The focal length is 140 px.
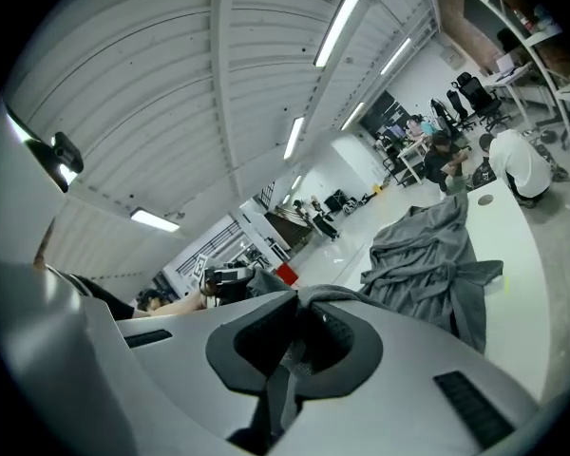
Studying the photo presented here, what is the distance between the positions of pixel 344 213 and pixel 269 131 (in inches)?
144.55

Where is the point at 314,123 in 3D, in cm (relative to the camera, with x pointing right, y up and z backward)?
(80.9, 300.9, -346.6)

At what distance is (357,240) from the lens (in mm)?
2681

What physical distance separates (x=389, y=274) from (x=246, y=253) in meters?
3.623

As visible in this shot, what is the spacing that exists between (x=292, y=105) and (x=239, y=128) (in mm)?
1189

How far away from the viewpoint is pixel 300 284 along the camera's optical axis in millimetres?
3077

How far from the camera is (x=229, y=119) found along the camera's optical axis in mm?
1568

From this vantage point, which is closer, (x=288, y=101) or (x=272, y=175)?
(x=288, y=101)

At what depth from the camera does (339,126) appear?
4.224 meters

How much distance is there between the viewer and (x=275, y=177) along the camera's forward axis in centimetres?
459.5

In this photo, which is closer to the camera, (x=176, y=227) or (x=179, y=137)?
(x=179, y=137)

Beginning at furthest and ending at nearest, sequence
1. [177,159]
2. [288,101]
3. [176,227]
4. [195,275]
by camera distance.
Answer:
[176,227]
[288,101]
[177,159]
[195,275]

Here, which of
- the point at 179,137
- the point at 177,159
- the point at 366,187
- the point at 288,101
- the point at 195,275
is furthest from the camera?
the point at 366,187

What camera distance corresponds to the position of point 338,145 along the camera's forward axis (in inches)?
169.29

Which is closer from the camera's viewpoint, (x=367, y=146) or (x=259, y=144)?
(x=259, y=144)

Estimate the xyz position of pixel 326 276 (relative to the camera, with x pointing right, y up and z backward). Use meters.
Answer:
(0.742, -0.900, -2.483)

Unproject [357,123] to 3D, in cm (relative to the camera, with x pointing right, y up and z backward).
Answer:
(269.5, 396.1, -426.6)

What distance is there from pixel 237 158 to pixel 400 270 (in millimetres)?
3220

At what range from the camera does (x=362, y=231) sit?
286.8 cm

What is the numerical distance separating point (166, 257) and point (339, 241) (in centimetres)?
486.1

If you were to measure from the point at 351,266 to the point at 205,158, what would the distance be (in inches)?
119.57

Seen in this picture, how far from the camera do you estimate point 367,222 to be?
9.937ft

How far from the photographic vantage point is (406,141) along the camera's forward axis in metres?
1.976
